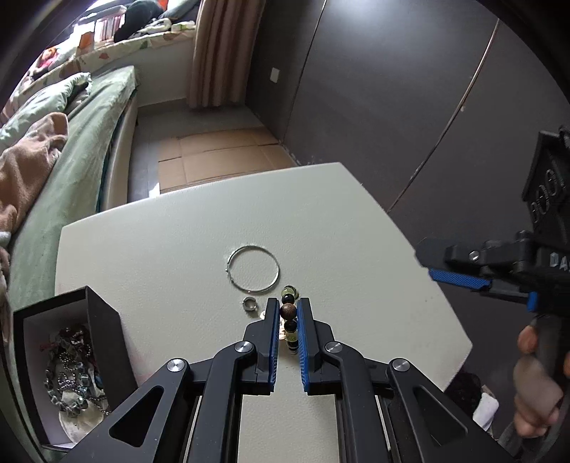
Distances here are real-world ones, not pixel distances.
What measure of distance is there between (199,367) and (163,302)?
0.420 feet

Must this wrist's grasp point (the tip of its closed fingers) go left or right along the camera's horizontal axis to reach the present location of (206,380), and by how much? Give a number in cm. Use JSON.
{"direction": "left", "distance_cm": 2.5}

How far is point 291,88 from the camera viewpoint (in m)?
0.910

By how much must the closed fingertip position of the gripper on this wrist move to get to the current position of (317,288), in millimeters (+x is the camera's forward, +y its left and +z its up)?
(82, -30, -5)

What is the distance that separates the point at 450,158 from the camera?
427 millimetres

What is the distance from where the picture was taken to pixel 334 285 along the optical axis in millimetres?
218

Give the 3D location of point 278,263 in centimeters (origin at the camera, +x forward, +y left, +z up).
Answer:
(21.9, 0.9, -1.5)

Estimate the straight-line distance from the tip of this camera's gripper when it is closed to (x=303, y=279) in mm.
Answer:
86

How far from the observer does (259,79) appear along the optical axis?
1.142 metres

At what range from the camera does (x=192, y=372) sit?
0.064m

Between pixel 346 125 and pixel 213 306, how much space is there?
0.798 meters

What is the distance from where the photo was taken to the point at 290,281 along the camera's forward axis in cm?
21.1

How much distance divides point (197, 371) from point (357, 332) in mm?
167

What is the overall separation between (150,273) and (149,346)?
7.0 cm

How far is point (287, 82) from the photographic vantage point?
923mm

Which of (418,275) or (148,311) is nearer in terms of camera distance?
(148,311)

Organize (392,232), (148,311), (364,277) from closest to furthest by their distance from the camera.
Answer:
(148,311)
(364,277)
(392,232)

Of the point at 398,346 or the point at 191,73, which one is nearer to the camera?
the point at 398,346

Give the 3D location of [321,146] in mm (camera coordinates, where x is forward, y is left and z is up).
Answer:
(880, -153, 443)

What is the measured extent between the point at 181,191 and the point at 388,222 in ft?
0.924

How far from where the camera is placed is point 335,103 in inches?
28.17

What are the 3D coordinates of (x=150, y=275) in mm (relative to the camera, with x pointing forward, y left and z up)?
(179, 129, -26)

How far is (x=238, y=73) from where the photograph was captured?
44.63 inches

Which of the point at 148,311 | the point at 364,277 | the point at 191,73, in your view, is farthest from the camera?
the point at 191,73

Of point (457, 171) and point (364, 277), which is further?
point (457, 171)

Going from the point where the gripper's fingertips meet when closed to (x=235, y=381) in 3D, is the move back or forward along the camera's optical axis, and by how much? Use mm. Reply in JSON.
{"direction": "back", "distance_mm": 72}

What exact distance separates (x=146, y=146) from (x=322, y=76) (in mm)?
981
